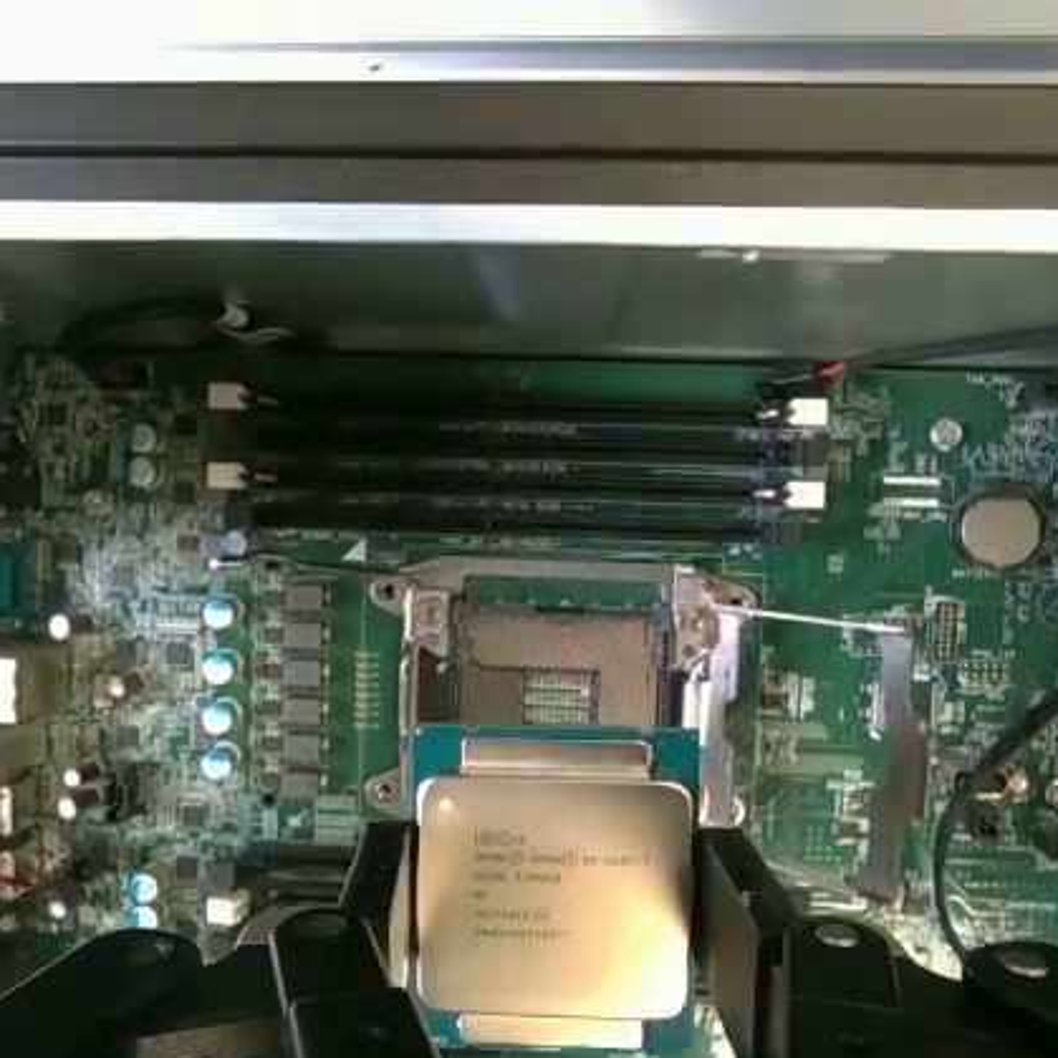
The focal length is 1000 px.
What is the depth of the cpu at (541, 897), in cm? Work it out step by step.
Physical size ≈ 4.4 cm
Edge pixels: (538, 1047), (545, 737)
Apparent size = √((545 - 538)² + (1047 - 737)²) = 310 px
Distance = focal length · physical size / apparent size = 1000 · 4.4 / 310 = 14.2 cm
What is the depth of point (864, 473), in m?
0.266
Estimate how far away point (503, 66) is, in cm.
11.5
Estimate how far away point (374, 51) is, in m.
0.116
